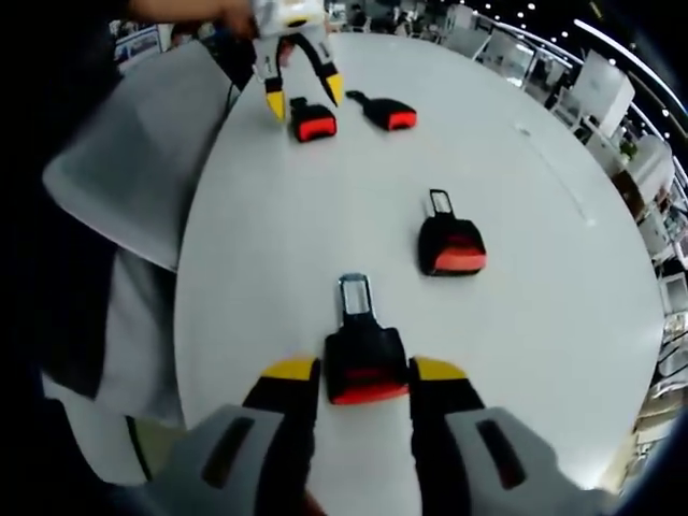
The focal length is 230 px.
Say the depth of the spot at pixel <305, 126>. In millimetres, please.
227 mm.
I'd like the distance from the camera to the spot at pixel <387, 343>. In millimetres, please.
115 mm.
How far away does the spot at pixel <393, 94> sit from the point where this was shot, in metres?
0.340 m.
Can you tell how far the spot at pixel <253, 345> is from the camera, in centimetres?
14.8 cm.
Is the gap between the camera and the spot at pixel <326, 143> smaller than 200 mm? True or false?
False.
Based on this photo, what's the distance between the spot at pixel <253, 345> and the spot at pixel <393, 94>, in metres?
0.449 m.
